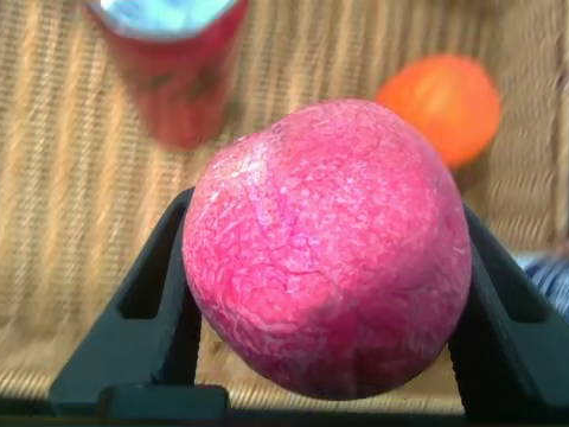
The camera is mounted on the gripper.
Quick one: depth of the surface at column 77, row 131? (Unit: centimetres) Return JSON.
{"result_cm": 24.9}
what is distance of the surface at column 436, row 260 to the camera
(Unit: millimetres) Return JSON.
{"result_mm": 76}
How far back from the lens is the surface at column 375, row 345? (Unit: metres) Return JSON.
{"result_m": 0.073}
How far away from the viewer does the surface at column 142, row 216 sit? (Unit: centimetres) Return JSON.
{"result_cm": 25.2}
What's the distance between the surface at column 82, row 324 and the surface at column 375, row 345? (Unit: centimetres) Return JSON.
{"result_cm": 22.7}
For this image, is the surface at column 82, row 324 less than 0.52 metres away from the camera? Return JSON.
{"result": true}
